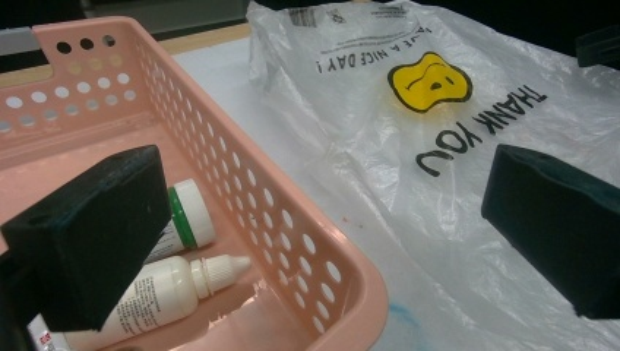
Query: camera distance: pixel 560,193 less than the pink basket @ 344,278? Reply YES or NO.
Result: YES
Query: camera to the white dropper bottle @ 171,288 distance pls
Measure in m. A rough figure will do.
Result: 0.15
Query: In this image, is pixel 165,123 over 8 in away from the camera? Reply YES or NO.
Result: YES
